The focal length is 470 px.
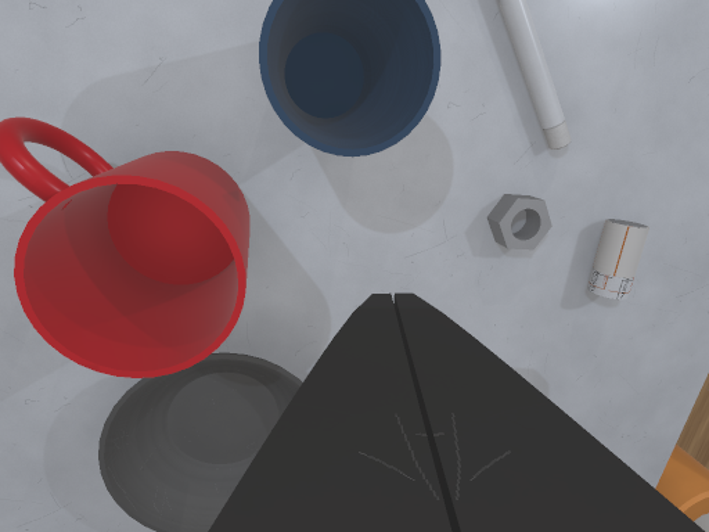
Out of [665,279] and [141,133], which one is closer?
[141,133]

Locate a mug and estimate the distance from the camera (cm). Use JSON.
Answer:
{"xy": [129, 255], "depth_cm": 26.6}

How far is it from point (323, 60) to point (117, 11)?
104mm

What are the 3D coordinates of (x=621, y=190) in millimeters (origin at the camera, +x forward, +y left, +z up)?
(318, -181, 51)

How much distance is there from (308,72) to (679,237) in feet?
0.94

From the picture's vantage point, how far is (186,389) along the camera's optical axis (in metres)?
0.30

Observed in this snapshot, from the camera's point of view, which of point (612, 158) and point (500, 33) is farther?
point (612, 158)

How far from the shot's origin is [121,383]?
0.959ft

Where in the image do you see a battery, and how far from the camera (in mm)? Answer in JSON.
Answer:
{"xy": [618, 258], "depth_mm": 307}

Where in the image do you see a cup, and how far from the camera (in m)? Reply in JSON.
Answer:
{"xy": [349, 71], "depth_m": 0.258}

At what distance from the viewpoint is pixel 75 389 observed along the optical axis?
0.29m

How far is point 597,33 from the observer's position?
0.28 meters

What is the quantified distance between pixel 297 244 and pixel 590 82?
0.21m

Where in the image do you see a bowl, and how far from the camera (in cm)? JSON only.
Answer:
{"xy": [190, 438], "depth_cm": 30.9}

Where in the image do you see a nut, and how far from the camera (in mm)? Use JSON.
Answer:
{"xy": [531, 226], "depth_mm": 305}

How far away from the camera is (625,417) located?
1.263 ft

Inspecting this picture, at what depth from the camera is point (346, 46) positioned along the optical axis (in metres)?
0.25

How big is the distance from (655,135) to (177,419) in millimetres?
364

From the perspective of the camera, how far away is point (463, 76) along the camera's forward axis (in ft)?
0.90

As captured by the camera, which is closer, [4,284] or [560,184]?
[4,284]

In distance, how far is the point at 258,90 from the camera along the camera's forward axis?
0.838 feet

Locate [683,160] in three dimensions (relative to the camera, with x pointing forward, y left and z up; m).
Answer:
(0.320, -0.225, 0.072)
